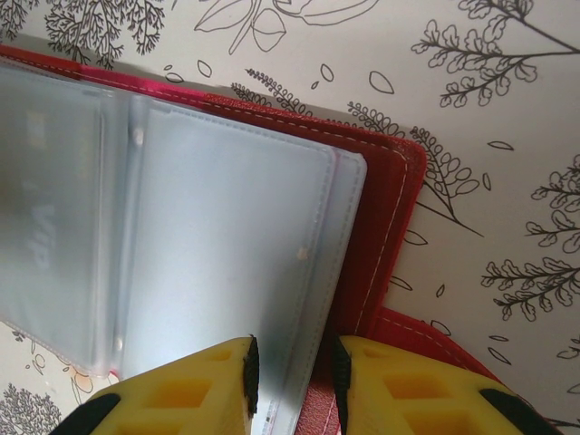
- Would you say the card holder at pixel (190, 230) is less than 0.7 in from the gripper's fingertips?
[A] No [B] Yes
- A
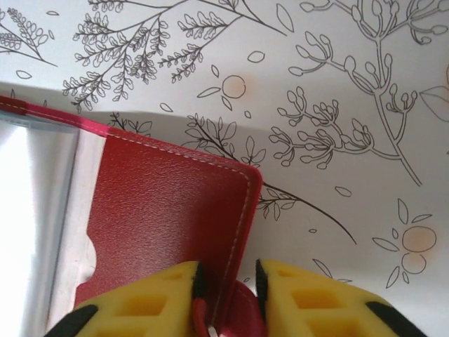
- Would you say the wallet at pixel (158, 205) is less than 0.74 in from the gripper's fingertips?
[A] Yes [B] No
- B
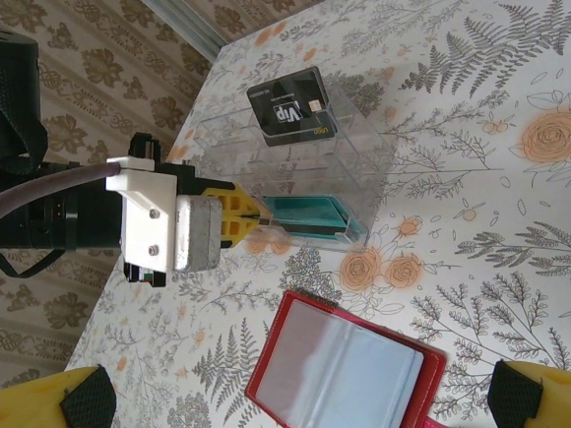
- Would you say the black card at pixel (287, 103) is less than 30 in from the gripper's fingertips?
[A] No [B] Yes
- B
